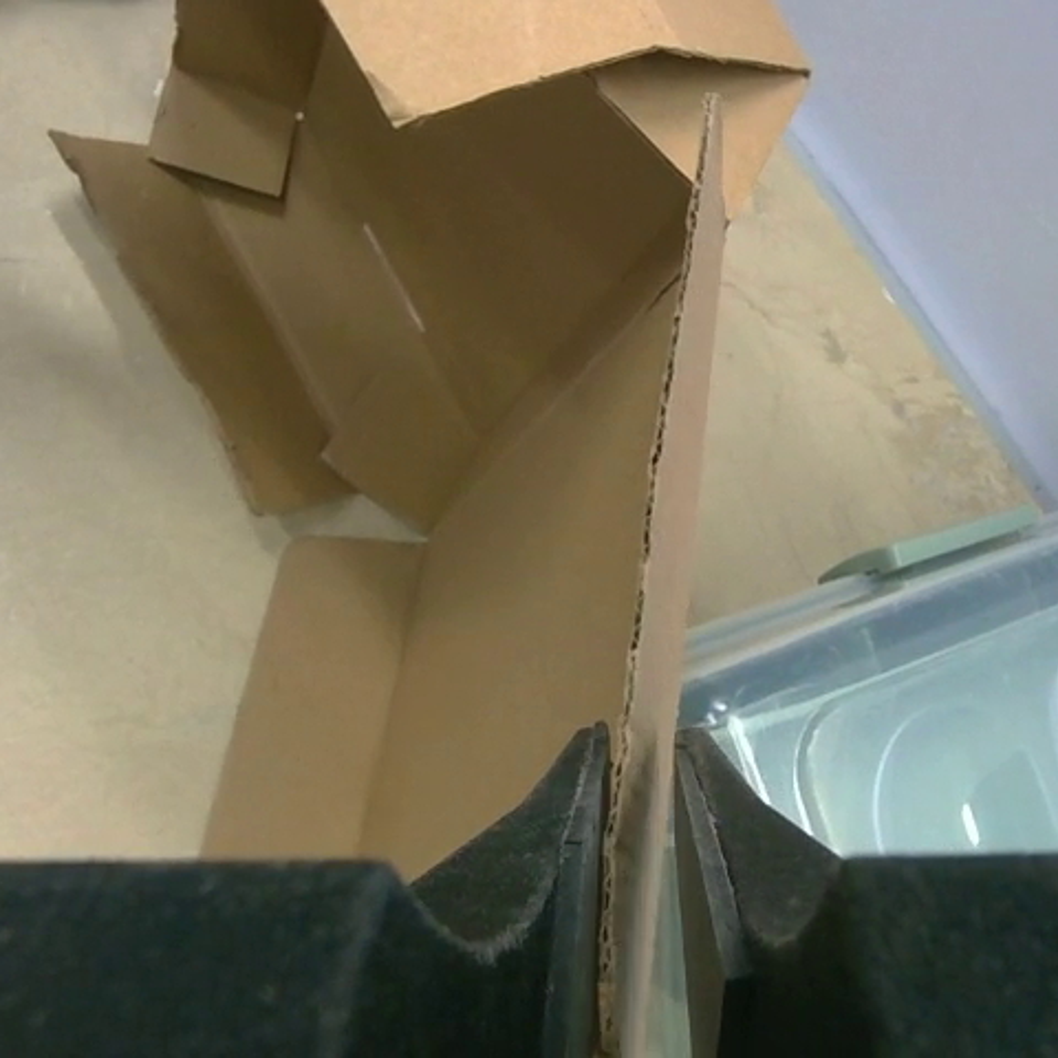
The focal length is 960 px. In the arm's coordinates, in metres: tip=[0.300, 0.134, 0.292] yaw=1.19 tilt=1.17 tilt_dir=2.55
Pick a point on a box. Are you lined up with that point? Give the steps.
Box: at (369, 320)
Spot straight below the gripper: (340, 791)
Gap right in the picture ≈ -0.008 m, ignoring height (the point only appears right of the landing spot because of the viewpoint)
Gap up in the picture ≈ 0.211 m
Picture right, in the arm's axes = (cos(yaw), sin(yaw)) = (cos(1.19), sin(1.19)) = (0.372, 0.928)
Picture up, in the arm's axes = (-sin(yaw), cos(yaw)) = (-0.928, 0.372)
Move = gap right · picture right + gap up · picture up = -0.008 · (0.372, 0.928) + 0.211 · (-0.928, 0.372) = (-0.199, 0.071) m
Target = tip + move = (0.300, 0.134) + (-0.199, 0.071) = (0.101, 0.205) m
Distance to move = √((-0.199)² + 0.071²) = 0.211 m
Lined up (within 0.02 m)? 0.211 ≥ 0.02, so no
